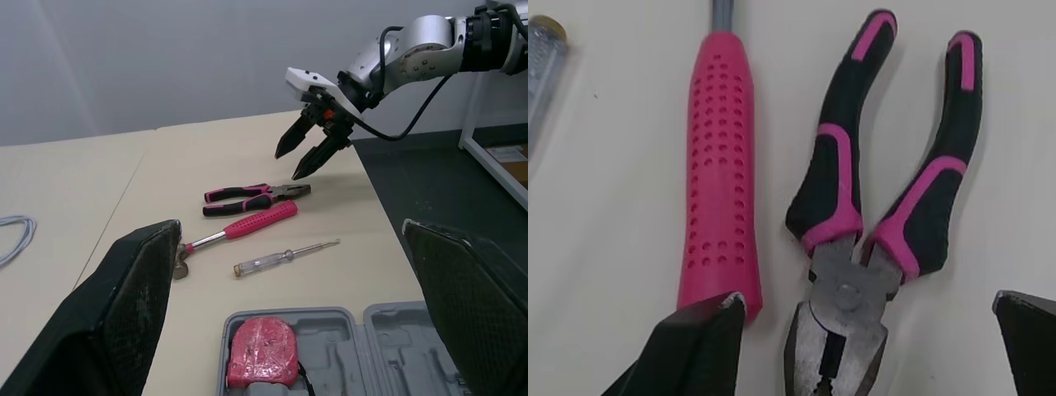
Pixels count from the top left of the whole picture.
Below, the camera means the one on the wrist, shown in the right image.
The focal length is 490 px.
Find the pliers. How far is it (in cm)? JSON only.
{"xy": [847, 287], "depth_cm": 13.2}
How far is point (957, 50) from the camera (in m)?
0.164
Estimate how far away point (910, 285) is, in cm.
14.8
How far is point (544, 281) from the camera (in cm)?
14.1
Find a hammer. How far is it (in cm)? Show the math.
Pixel: (720, 171)
Edges: (687, 138), (754, 142)
Span in pixels = √((754 - 687)² + (142 - 138)²) = 67 px
Real span ≈ 2.0 cm
Depth = focal length · real span / span in pixels = 490 · 2.0 / 67 = 14.6 cm
